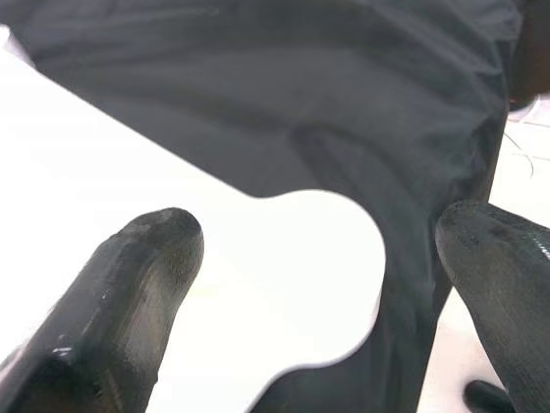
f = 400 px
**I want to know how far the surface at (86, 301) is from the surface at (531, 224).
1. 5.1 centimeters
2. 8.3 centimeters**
2

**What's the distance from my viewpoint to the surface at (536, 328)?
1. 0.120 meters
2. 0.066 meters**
2

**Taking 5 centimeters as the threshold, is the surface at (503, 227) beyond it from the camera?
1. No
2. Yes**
2

